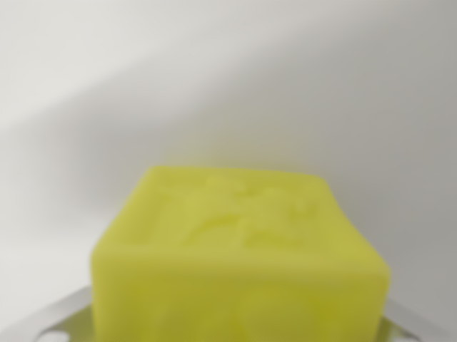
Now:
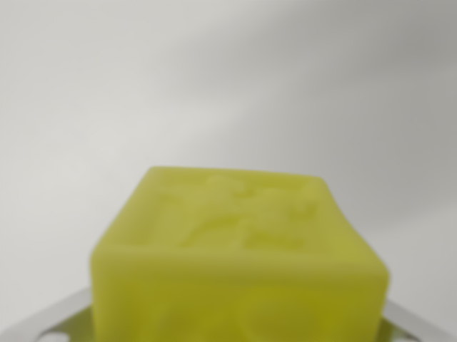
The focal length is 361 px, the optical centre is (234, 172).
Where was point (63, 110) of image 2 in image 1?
out of view
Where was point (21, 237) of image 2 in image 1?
out of view
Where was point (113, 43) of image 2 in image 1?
out of view
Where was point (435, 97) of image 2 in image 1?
out of view
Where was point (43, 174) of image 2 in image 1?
out of view
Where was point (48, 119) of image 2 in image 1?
out of view
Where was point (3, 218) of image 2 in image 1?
out of view
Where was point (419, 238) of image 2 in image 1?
out of view
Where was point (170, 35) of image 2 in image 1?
out of view
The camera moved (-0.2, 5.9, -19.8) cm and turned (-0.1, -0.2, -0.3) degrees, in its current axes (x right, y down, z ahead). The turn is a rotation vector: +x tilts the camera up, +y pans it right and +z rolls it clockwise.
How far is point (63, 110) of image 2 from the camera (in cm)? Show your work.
In image 1: out of view, so can't triangulate
Depth by eye: about 32.8 cm
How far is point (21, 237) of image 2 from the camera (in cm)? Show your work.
In image 1: out of view, so can't triangulate
Depth by eye: about 36.5 cm
